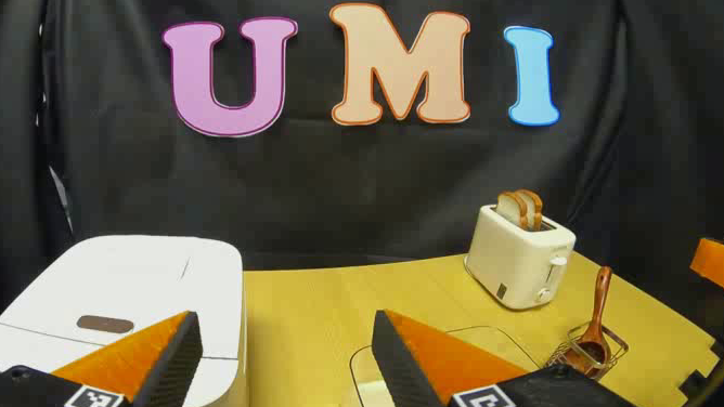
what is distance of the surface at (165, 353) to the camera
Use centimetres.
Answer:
9.5 centimetres
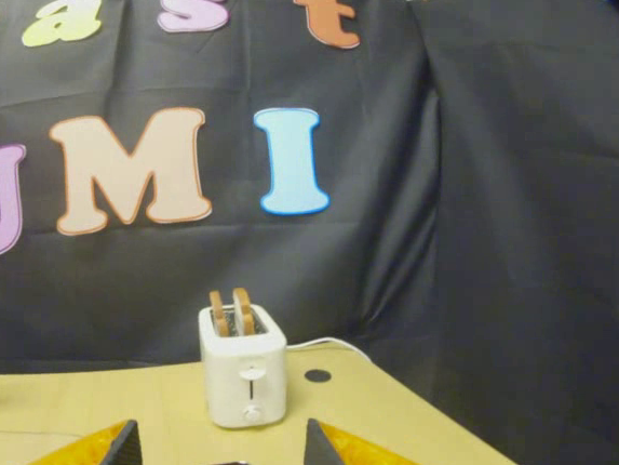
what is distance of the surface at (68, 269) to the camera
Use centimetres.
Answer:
58.4 centimetres
